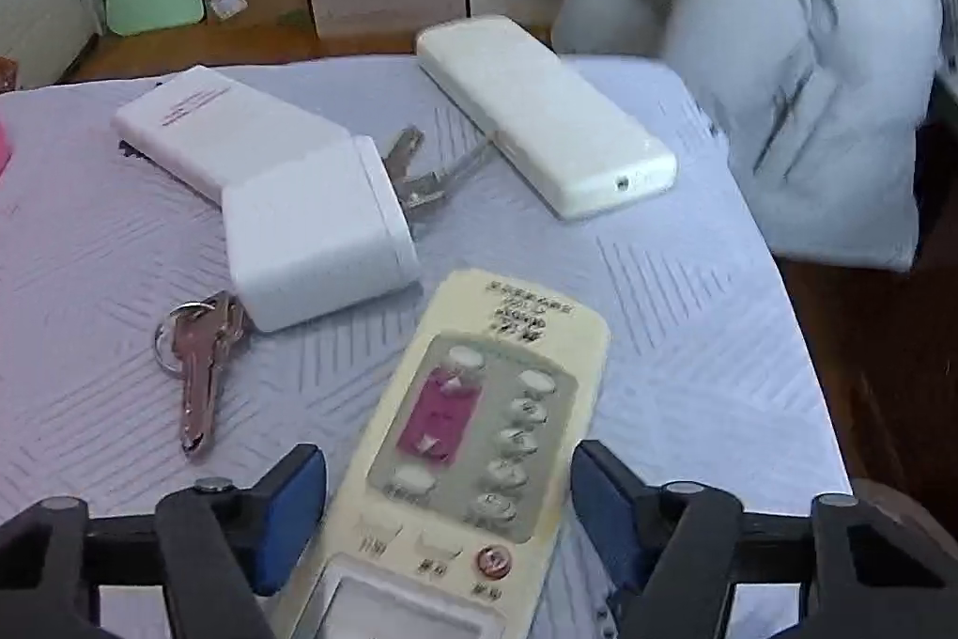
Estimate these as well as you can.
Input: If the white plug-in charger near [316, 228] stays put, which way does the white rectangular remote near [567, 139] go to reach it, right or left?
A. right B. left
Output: B.
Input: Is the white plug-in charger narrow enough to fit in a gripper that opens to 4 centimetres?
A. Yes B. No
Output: B.
